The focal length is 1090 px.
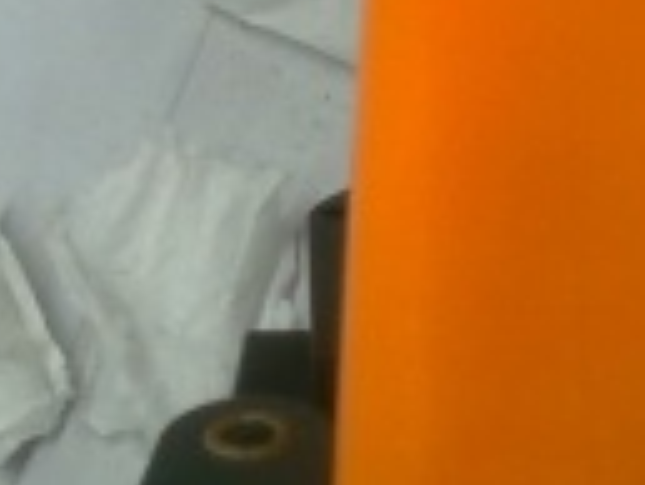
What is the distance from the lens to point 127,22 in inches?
8.64

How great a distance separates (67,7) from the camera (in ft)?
0.735

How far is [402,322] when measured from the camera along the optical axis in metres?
0.069

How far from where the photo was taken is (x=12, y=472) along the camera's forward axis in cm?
18.6

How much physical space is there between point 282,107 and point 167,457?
0.421 feet

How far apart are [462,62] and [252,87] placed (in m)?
0.133

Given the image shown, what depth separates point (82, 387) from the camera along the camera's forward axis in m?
0.186

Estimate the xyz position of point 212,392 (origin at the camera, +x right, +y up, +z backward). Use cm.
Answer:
(-1.7, -2.4, -17.3)

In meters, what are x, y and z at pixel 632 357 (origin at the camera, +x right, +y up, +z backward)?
(0.019, -0.007, -0.065)

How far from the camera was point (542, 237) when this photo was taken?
70 mm

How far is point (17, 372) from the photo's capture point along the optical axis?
0.185 m

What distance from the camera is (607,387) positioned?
6.4 cm

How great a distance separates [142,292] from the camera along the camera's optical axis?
179 millimetres

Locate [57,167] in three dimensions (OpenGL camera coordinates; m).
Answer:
(-0.049, 0.013, -0.209)

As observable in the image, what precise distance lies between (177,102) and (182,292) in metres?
0.046
